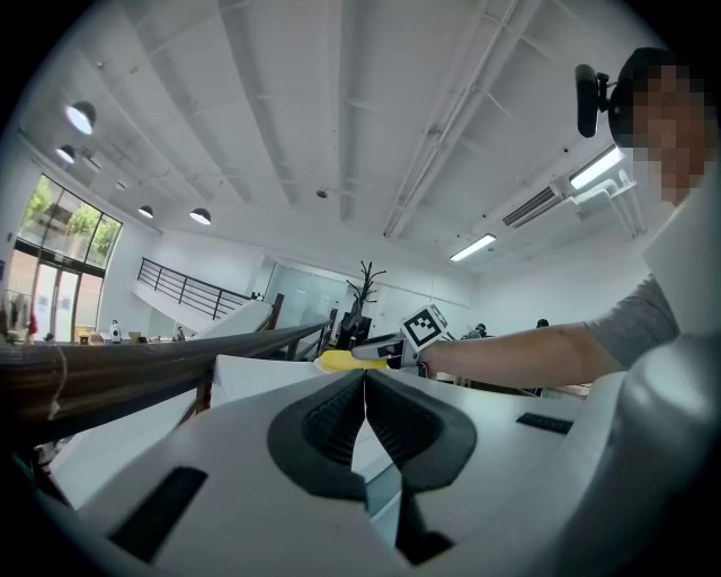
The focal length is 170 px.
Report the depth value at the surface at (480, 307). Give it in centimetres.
389.9 centimetres
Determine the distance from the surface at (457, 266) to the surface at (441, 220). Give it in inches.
69.3 inches
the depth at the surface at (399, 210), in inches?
122.1 inches
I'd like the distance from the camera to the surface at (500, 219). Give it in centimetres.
224.2 centimetres
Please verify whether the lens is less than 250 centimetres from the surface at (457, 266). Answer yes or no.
No
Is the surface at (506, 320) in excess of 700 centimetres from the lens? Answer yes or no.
No
